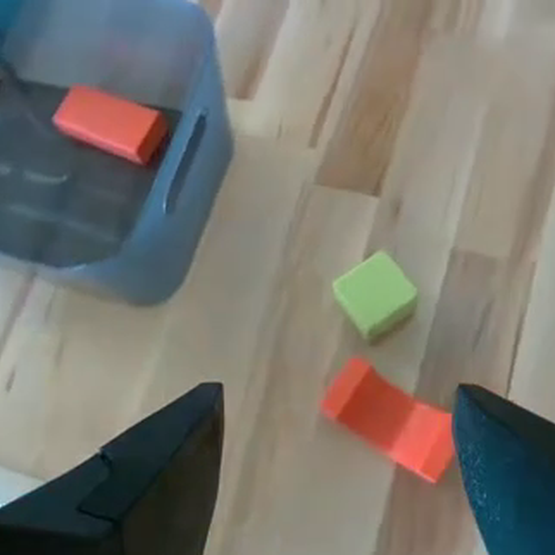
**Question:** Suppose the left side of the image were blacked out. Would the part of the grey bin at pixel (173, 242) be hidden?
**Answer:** yes

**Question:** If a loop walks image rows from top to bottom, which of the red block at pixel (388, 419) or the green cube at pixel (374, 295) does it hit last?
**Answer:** the red block

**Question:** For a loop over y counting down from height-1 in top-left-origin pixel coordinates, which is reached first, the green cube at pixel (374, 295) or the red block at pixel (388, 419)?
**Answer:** the red block

